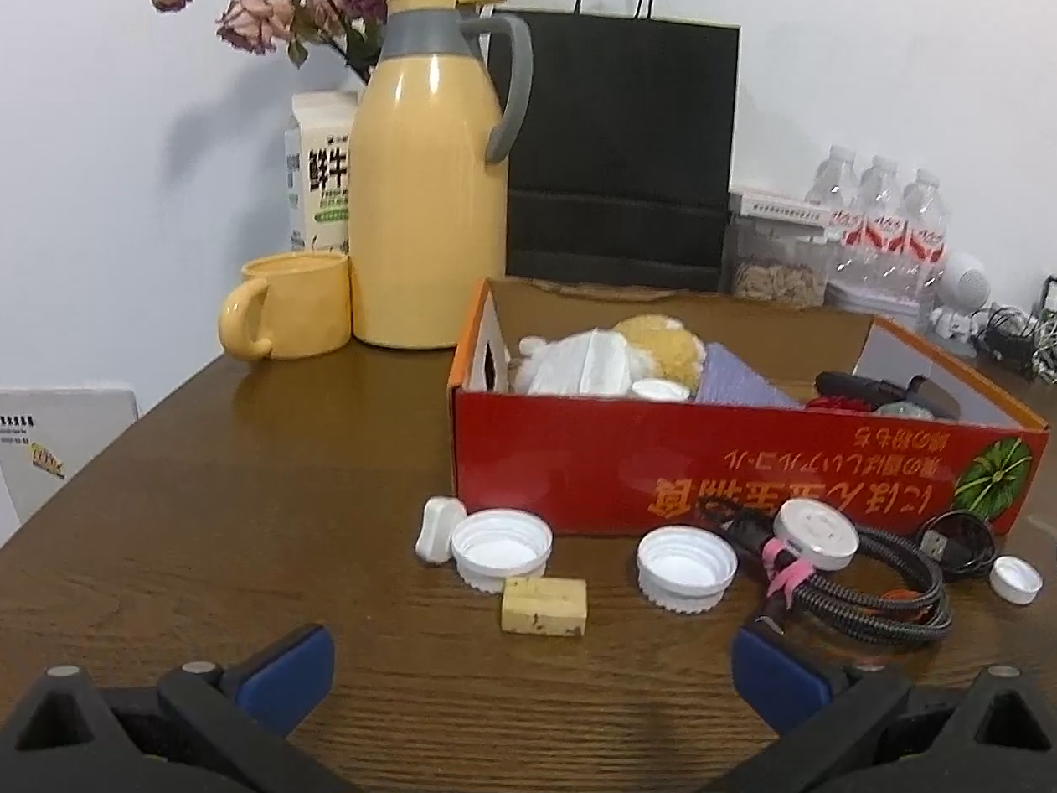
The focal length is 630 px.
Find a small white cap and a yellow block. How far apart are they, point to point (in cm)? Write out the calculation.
Small white cap: pixel (1018, 579), depth ≈ 24.4 cm
Yellow block: pixel (544, 607), depth ≈ 22.7 cm
Offset in the image plane ≈ 24.1 cm
Depth offset = 24.4 − 22.7 = 1.7 cm
Distance = √(offset in the image plane² + depth offset²) = √(24.1² + 1.7²) = 24.2 cm
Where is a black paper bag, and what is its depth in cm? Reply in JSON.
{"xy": [622, 158], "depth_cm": 56.6}
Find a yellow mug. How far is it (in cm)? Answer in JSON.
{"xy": [291, 305], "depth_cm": 46.8}
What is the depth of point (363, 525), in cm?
28.9
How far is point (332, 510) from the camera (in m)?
0.299
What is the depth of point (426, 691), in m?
0.204
